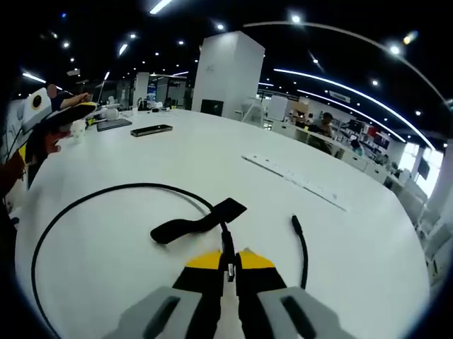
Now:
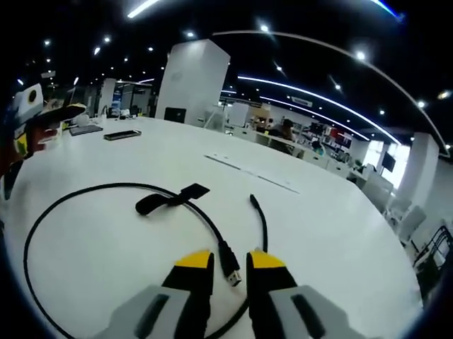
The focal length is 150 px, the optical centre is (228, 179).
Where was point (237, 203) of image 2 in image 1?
[278, 227]
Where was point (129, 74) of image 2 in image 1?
[162, 67]
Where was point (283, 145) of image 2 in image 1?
[322, 142]
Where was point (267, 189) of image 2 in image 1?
[313, 205]
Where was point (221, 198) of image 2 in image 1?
[260, 220]
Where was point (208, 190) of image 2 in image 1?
[245, 208]
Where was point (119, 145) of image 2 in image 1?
[147, 141]
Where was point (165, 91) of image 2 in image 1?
[200, 84]
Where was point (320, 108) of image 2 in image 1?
[358, 104]
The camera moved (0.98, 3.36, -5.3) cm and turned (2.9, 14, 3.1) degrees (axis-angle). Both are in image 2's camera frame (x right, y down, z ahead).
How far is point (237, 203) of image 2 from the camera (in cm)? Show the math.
In image 1: (278, 227)
Lens distortion: too large to triangulate
Depth ≈ 25.3 cm
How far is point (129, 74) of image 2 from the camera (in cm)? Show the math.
In image 1: (162, 67)
Lens distortion: too large to triangulate
Depth ≈ 386.8 cm
